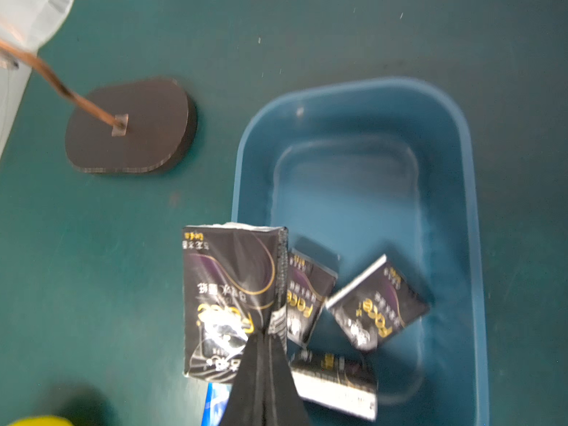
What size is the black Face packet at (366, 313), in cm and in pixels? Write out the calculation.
Real size ≈ 6.0 cm
Edges: (344, 331), (406, 282)
Size in pixels = √((406 − 344)² + (331 − 282)²) = 79 px
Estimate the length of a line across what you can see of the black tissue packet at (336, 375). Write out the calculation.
Real size ≈ 3.9 cm
Edges: (328, 407), (341, 356)
Size in pixels = √((341 − 328)² + (407 − 356)²) = 53 px
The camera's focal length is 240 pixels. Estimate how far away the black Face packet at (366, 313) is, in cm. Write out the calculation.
Distance = focal length × real size ÷ size in pixels = 240 × 6.0 ÷ 79 = 18.2 cm
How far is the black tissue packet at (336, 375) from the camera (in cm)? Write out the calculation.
Distance = focal length × real size ÷ size in pixels = 240 × 3.9 ÷ 53 = 17.7 cm
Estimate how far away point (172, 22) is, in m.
0.374
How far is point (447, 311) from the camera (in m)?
0.179
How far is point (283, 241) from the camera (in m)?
0.103
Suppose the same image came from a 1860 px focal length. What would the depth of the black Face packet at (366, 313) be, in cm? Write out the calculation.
Distance = focal length × real size ÷ size in pixels = 1860 × 6.0 ÷ 79 = 141.3 cm
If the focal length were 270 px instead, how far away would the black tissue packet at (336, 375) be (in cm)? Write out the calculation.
Distance = focal length × real size ÷ size in pixels = 270 × 3.9 ÷ 53 = 19.9 cm
